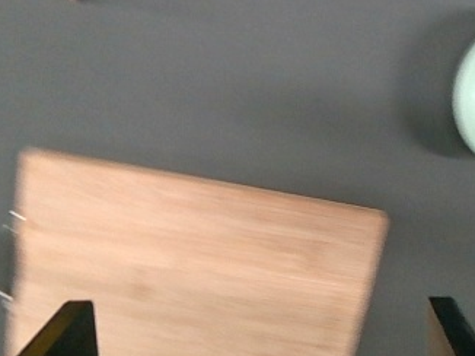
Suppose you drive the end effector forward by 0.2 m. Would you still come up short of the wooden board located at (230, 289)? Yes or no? Yes
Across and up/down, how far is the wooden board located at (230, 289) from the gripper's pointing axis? 0.055 m left, then 0.131 m down
